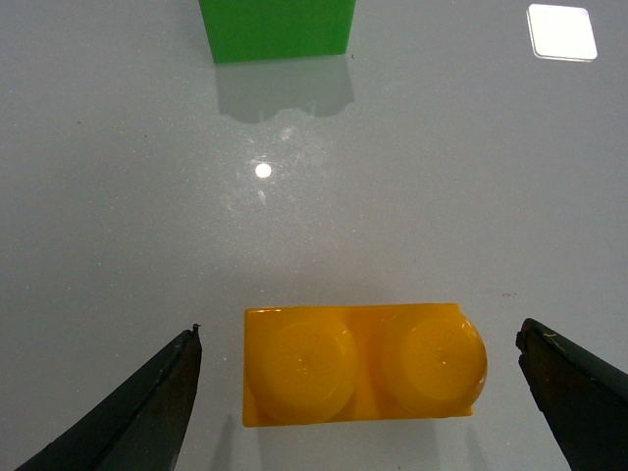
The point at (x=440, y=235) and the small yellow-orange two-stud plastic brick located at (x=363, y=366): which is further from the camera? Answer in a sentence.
From the camera's viewpoint, the farther of the point at (x=440, y=235) and the small yellow-orange two-stud plastic brick located at (x=363, y=366) is the point at (x=440, y=235).
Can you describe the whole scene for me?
An orange two-stud plastic brick sits on a smooth grey surface, between two black gripper fingers that come in from the lower corners. Part of a green block shows at the top edge, and a small white square with rounded corners is at the top right. A bright spot of light reflects off the surface between the brick and the green block.
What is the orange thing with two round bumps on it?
A plastic toy building brick
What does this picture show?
It shows a gripper's two black fingers on either side of an orange toy brick on a grey surface, with a green block and a small white square near the top.
